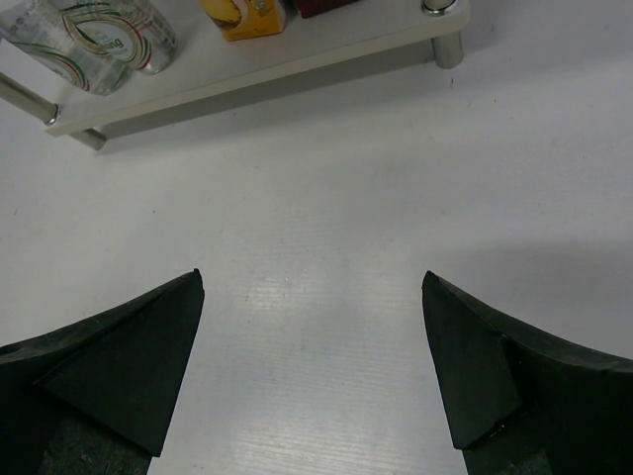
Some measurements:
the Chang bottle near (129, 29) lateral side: Left.
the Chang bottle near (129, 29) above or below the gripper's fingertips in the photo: Above.
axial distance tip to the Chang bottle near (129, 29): 29.8 cm.
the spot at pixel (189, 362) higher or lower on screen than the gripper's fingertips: Lower.
